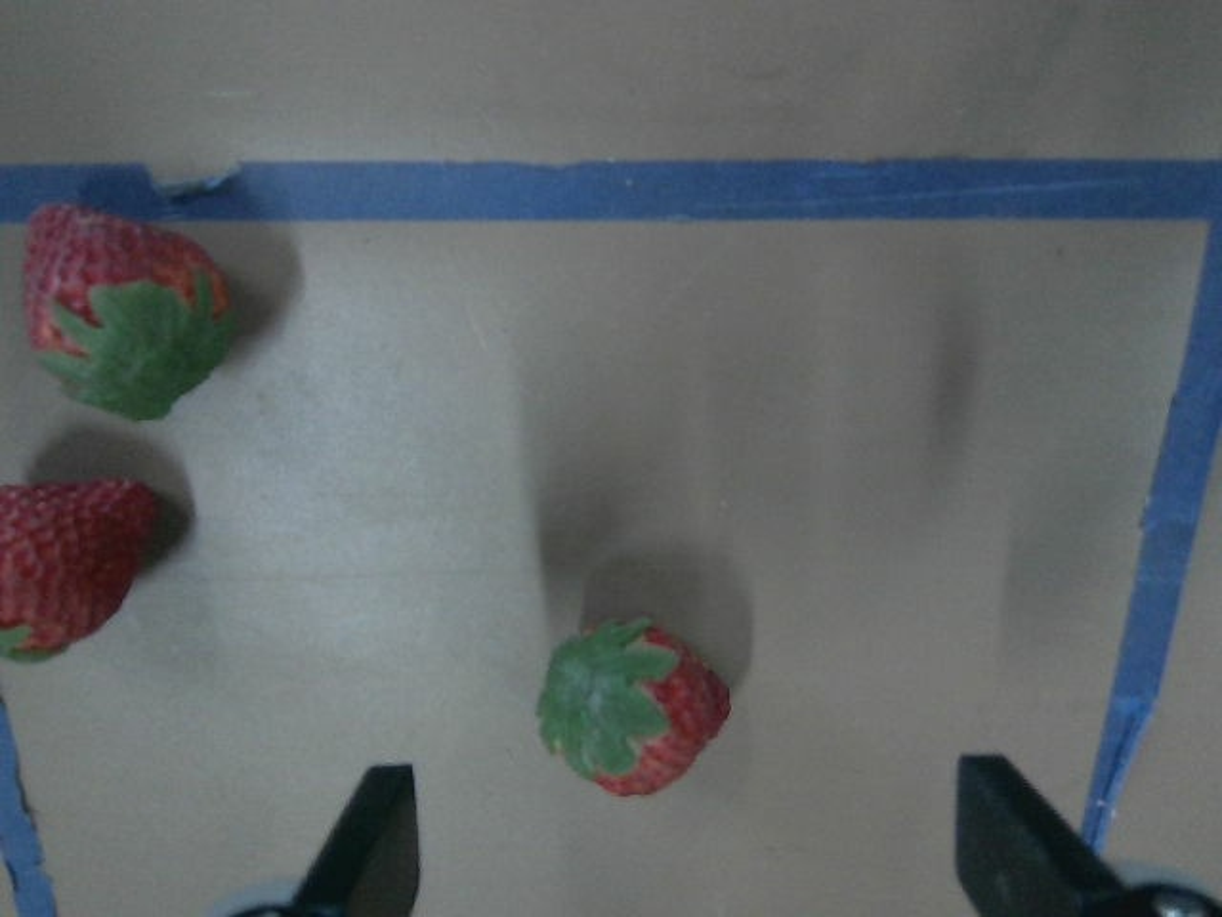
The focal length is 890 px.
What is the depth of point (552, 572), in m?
0.176
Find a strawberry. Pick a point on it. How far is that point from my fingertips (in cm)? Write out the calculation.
Where the fingertips would meet: pixel (681, 781), depth ≈ 16.0 cm
Strawberry: pixel (634, 705), depth ≈ 15.3 cm
Ahead = object depth - fingertip depth = 15.3 - 16.0 = -0.7 cm
Right of the fingertips ≈ -0.9 cm
Down from the fingertips ≈ -1.6 cm
Distance = √(ahead² + right² + down²) = √((-0.7)² + (-0.9)² + (-1.6)²) = 2.0 cm
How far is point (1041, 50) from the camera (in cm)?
14.4
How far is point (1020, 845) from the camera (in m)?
0.122
